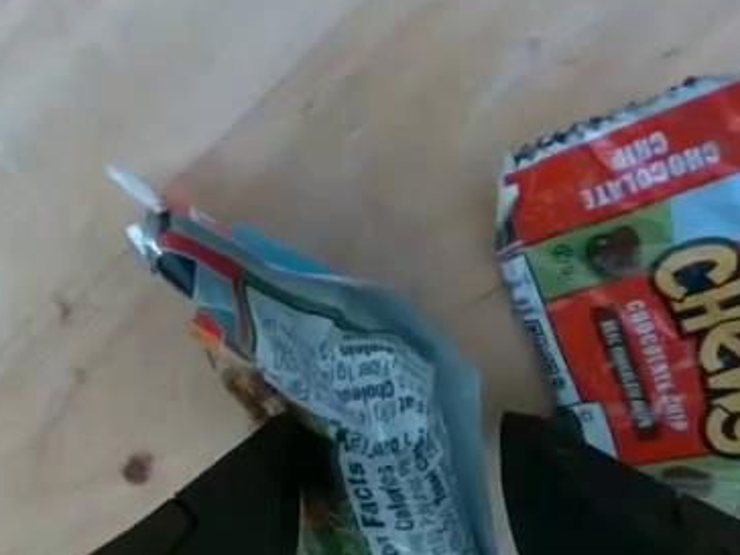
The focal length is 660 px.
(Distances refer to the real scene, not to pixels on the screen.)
The straight-line distance between pixel (318, 78) and pixel (92, 354) is 0.063 meters.
From the lens, pixel (318, 78) is about 0.103 meters away.
Pixel (470, 421) has a depth from the camera of 0.095 meters.
Along the camera's viewing axis, pixel (440, 405) is 0.093 meters out.
The estimated depth of pixel (92, 354) from the camera is 0.117 meters.
The estimated depth of pixel (135, 486) from the camera is 0.125 meters.
The vector from pixel (476, 194) to pixel (403, 334) has a length of 0.029 meters.
